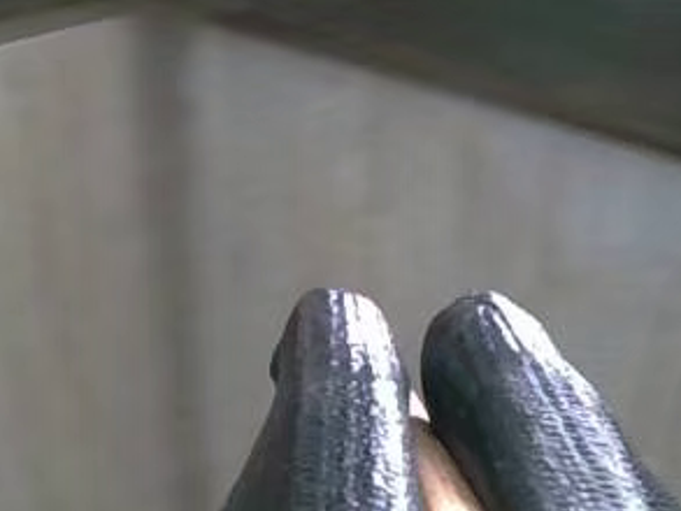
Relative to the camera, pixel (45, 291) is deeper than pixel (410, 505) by 586 millimeters.
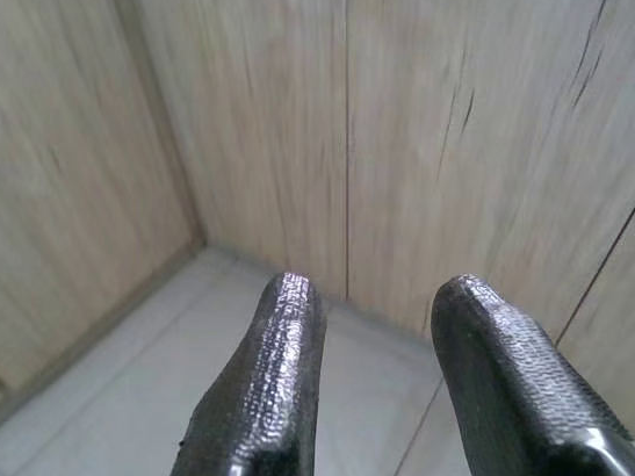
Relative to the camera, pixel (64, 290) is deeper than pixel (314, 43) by 248 millimeters.
